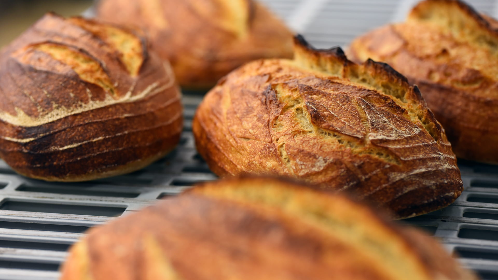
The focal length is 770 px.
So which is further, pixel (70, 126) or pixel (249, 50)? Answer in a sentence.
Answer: Of pixel (70, 126) and pixel (249, 50), the camera is farther from pixel (249, 50).
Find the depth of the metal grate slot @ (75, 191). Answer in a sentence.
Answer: From the viewpoint of this photo, the metal grate slot @ (75, 191) is 0.680 m away.
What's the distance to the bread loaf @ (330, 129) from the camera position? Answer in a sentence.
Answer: Looking through the camera, the bread loaf @ (330, 129) is about 0.608 m away.
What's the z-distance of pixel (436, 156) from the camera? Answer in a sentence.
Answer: Along the camera's viewing axis, pixel (436, 156) is 0.612 m out.
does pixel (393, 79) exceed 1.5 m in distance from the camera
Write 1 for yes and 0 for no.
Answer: 0
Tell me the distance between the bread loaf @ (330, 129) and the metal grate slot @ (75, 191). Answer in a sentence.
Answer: The metal grate slot @ (75, 191) lies at a distance from the bread loaf @ (330, 129) of about 0.235 m.
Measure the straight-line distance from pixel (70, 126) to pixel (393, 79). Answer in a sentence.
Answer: Going straight from pixel (70, 126) to pixel (393, 79) covers 0.279 m.
